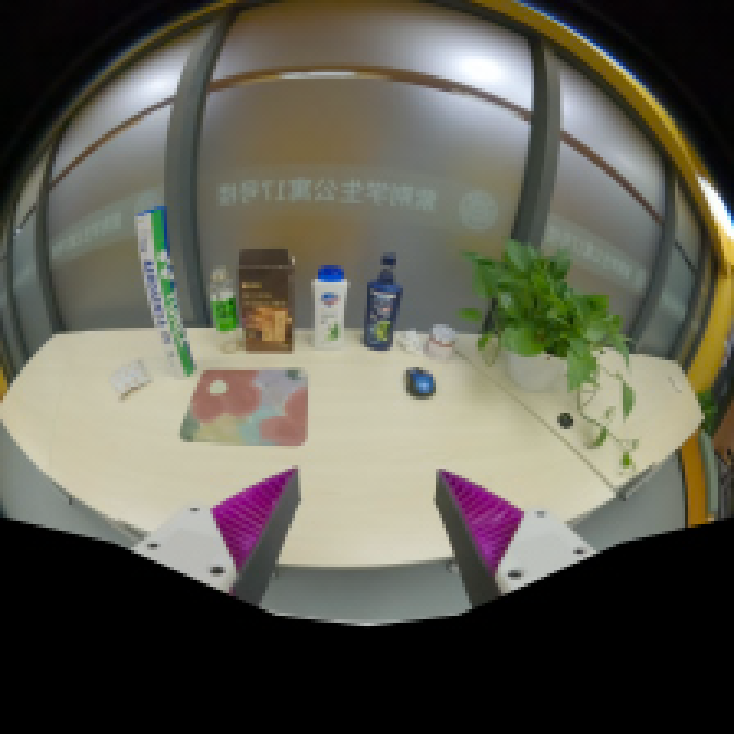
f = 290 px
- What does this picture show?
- A fisheye view from a gripper with two purple-lined fingers facing a pale table that holds bottles, boxes, a computer mouse, a floral mat and a potted plant, in front of frosted glass panels.
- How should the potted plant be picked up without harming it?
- Grip the pot, not the leaves, and keep it upright
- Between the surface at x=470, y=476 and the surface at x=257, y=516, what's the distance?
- about 44.3 cm
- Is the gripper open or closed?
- Open
